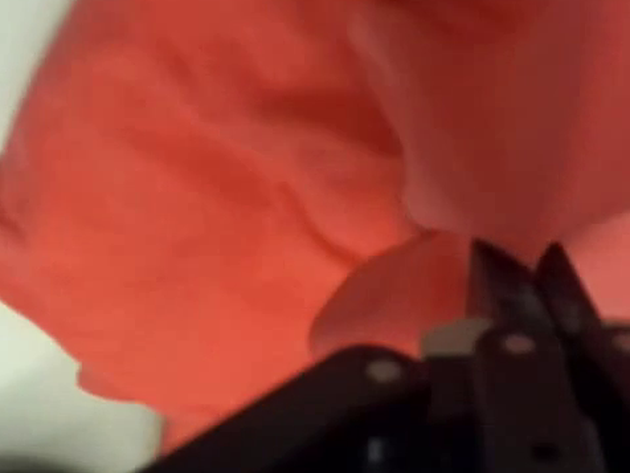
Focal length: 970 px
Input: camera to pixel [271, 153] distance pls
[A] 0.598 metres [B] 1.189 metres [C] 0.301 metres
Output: C
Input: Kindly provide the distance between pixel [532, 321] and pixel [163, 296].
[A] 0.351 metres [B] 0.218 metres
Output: B
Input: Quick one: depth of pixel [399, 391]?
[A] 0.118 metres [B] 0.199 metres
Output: A
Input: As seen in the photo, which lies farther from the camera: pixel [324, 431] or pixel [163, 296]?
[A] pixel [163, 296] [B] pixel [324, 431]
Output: A
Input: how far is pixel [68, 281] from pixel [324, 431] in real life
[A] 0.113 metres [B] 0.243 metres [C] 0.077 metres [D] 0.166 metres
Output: B
